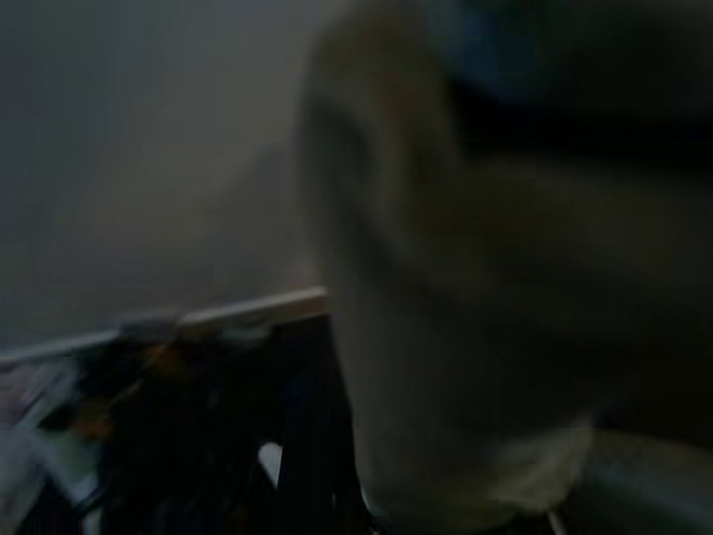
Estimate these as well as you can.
Please identify which of the spot at pixel (275,302) and the spot at pixel (662,370) is nearest the camera. -> The spot at pixel (662,370)
Checking: how far is the spot at pixel (87,514) from my camera right now? -> 58.5 cm
In three-dimensional space, how far apart are the spot at pixel (662,370) and the spot at pixel (329,469)? -> 4.9 cm
